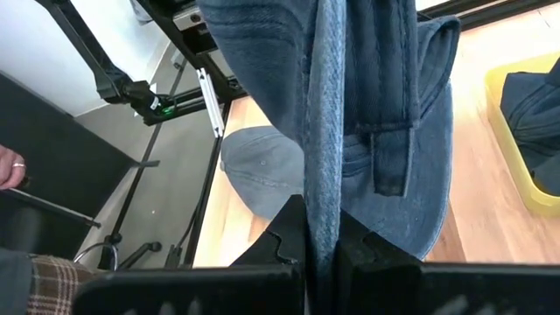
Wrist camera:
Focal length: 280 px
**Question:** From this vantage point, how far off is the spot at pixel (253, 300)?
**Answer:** Approximately 36 mm.

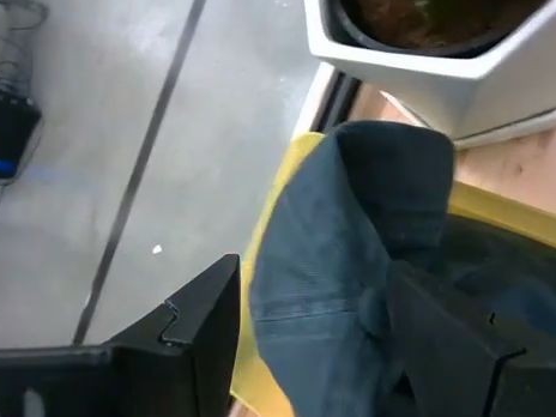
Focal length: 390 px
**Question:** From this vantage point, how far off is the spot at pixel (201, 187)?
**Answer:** Approximately 1578 mm.

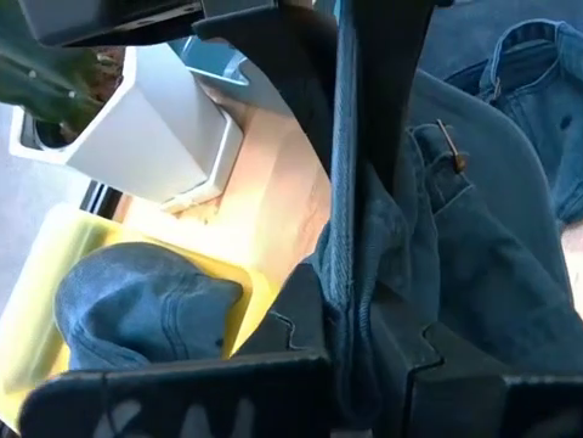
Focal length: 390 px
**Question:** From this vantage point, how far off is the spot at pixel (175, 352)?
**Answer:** Approximately 311 mm.

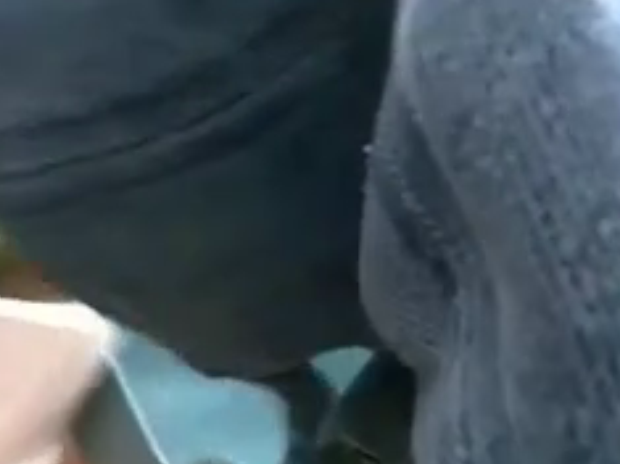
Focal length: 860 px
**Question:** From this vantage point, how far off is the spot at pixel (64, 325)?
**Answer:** Approximately 338 mm.

